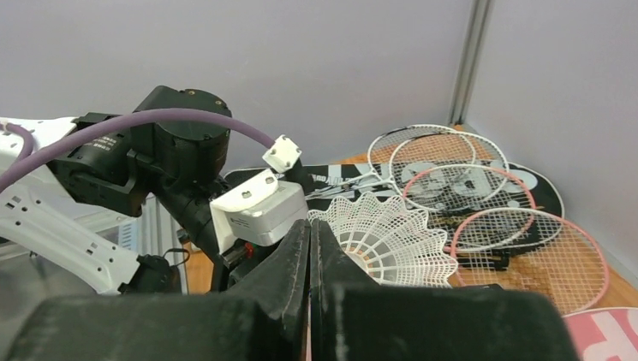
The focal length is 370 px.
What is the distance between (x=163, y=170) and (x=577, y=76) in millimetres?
681

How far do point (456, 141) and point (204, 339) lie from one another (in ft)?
2.962

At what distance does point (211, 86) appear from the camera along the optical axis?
0.702 meters

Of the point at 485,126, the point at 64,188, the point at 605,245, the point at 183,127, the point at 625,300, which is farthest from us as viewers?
the point at 485,126

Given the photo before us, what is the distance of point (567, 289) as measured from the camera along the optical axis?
1.974 ft

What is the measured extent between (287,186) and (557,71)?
653 millimetres

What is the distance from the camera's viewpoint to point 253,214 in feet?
0.710

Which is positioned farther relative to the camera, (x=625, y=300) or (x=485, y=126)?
(x=485, y=126)

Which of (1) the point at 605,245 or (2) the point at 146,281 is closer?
(2) the point at 146,281

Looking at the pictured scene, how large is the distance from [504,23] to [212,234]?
29.15 inches

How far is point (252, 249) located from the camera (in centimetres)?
26.4

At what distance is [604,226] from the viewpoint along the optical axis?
66.2 centimetres

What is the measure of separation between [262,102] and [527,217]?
0.554 meters

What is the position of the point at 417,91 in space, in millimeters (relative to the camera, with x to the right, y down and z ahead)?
(233, -210, 878)

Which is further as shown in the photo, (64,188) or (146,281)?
(146,281)

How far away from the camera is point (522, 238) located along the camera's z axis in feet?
2.148

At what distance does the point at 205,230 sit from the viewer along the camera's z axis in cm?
29.9

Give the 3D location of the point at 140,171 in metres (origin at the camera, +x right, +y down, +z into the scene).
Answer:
(-0.152, -0.008, 0.308)

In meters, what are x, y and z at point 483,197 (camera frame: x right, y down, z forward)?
(0.329, 0.034, 0.740)

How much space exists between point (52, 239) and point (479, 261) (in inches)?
25.52

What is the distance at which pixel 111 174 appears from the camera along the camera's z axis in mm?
307

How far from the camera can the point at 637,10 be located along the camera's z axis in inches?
20.68

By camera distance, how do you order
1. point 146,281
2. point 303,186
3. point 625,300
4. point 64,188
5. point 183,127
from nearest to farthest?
point 303,186 → point 183,127 → point 64,188 → point 146,281 → point 625,300
